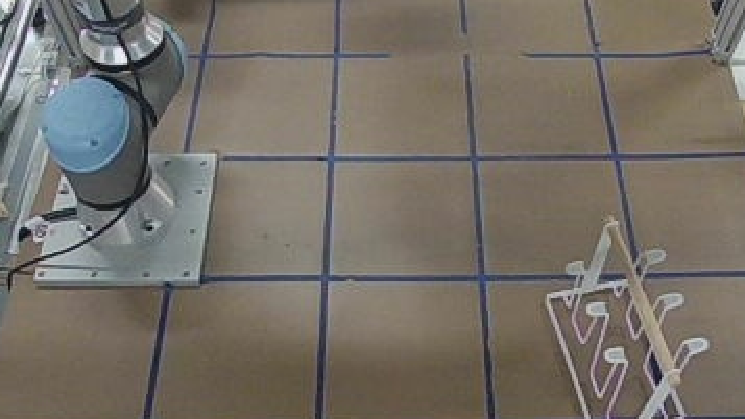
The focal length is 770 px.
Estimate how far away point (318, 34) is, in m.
1.448
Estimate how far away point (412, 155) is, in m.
1.303
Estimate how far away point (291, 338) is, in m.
1.132
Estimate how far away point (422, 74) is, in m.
1.396
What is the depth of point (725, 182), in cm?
126.7
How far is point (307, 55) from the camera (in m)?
1.424
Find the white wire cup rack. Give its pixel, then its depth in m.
(612, 328), 1.136 m
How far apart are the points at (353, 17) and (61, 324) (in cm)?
78.3
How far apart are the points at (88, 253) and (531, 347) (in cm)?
68.9
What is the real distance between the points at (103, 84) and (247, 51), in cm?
43.5
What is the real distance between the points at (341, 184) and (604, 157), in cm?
44.6
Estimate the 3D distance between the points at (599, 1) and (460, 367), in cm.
84.8
